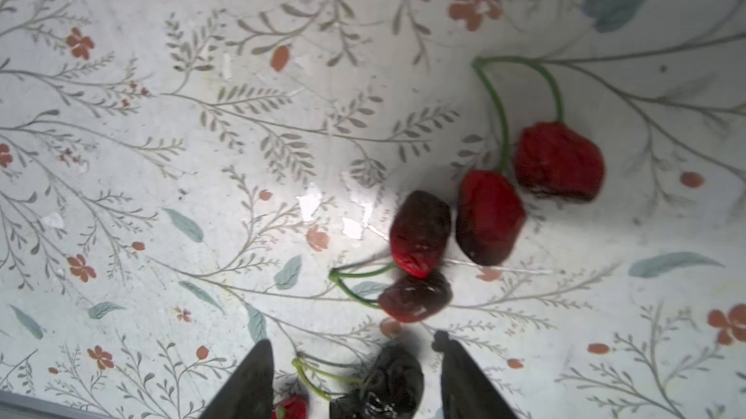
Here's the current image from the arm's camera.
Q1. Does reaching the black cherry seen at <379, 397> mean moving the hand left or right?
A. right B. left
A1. A.

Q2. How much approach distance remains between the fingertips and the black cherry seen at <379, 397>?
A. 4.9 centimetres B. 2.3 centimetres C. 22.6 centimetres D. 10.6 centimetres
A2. B.

